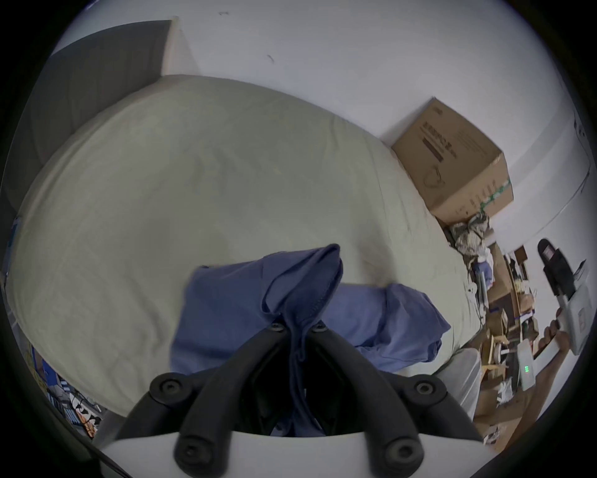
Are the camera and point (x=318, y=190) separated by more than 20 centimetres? yes
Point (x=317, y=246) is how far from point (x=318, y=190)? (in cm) 14.1 centimetres
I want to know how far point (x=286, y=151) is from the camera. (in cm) 40.3 centimetres
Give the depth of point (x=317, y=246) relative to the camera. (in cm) 29.7 centimetres
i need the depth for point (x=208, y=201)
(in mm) 252 millimetres
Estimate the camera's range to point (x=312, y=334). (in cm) 8.5 centimetres
